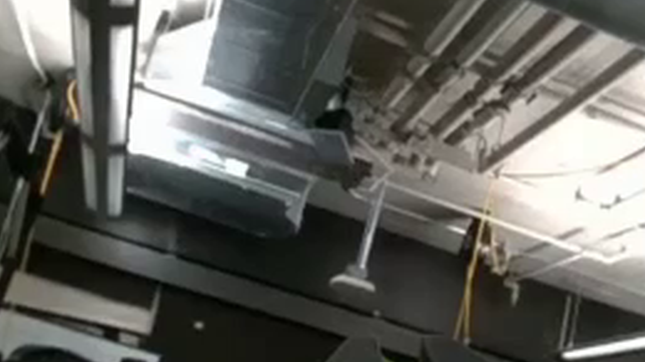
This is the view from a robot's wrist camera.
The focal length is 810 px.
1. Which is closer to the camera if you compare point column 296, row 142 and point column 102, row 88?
point column 102, row 88
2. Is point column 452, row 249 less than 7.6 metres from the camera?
yes
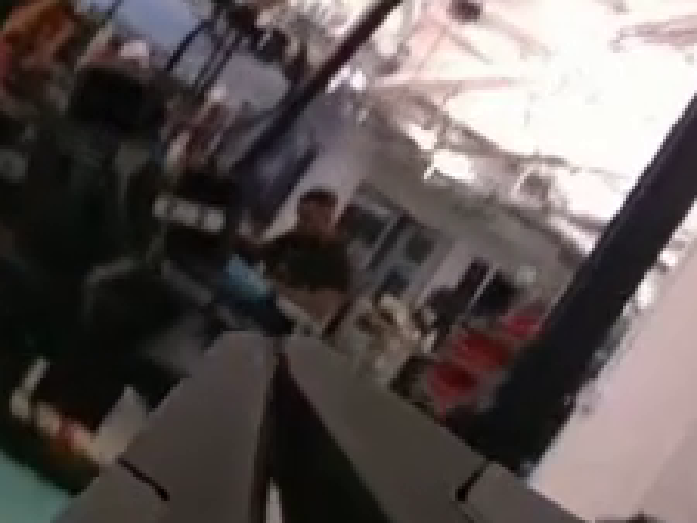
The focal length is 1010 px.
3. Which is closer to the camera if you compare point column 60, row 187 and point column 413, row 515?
point column 413, row 515
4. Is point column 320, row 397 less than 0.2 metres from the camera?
yes
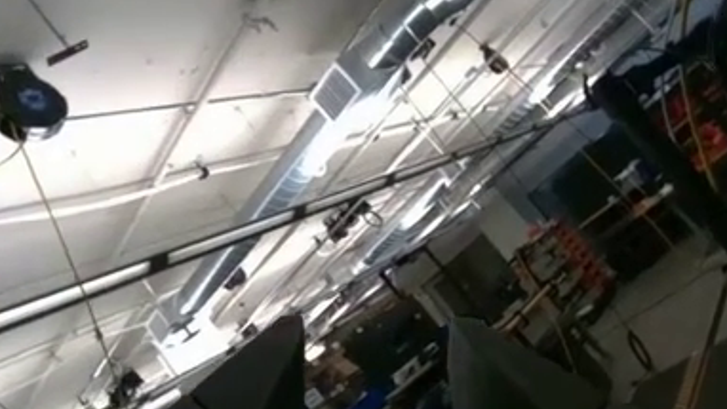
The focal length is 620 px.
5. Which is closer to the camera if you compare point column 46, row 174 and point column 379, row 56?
point column 46, row 174
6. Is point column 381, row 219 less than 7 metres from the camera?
yes
